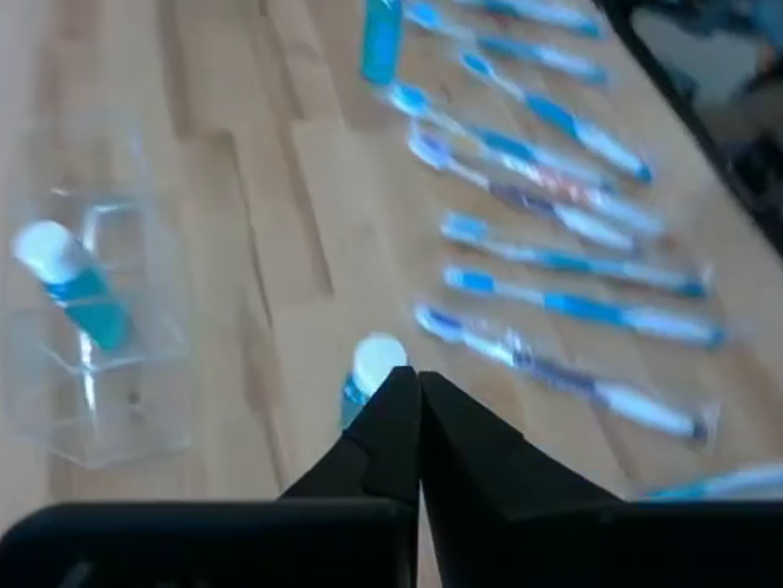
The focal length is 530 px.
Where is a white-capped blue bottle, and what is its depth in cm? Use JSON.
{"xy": [49, 250], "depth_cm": 23.8}
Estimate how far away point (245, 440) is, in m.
0.305
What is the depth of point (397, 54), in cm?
46.4
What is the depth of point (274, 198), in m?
0.384
